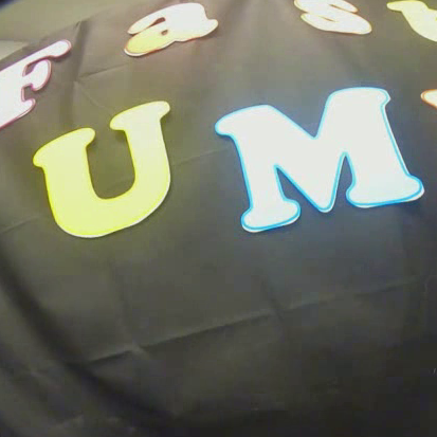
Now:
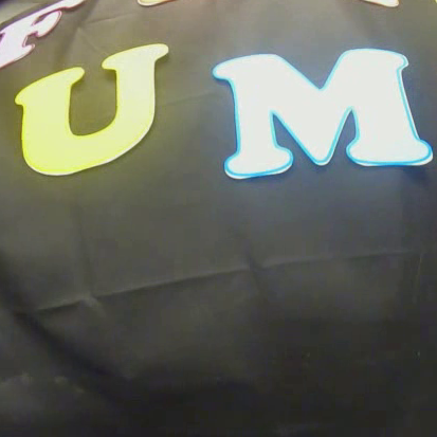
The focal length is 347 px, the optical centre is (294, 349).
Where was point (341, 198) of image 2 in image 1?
[347, 240]
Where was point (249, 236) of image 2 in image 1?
[270, 282]
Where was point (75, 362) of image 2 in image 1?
[127, 403]
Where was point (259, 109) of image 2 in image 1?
[264, 164]
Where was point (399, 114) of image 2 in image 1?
[388, 153]
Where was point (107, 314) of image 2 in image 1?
[153, 359]
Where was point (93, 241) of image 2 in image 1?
[132, 296]
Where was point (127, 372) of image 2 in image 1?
[176, 409]
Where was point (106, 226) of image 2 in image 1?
[142, 283]
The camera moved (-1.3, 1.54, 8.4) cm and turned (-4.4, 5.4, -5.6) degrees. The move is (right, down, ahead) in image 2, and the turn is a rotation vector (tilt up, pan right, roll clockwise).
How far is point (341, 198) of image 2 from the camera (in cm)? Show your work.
Match in image 1: (347, 240)
Lens distortion: too large to triangulate
Estimated depth ≈ 55.0 cm
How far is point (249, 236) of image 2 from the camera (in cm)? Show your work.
Match in image 1: (270, 282)
Lens distortion: too large to triangulate
Estimated depth ≈ 56.5 cm
